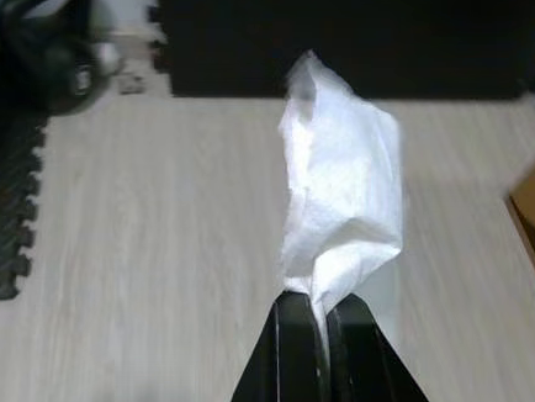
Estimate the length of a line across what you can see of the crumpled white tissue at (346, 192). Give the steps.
Real span ≈ 2.4 cm
Edge pixels: (290, 193), (403, 192)
Span in the image = √((403 − 290)² + (193 − 192)²) = 113 px
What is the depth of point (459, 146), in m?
0.997
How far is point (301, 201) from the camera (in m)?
0.097
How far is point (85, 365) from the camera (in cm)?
71.7
